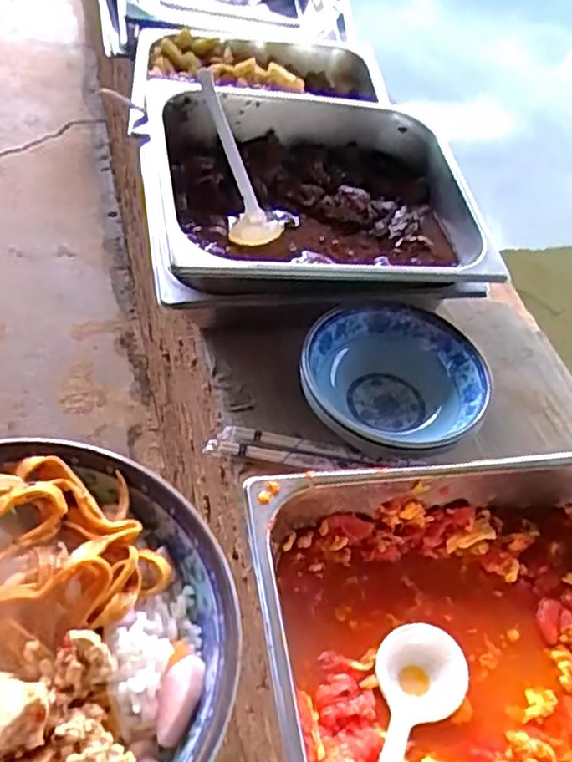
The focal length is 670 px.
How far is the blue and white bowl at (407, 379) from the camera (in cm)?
59.7
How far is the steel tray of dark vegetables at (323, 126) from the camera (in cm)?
66.6
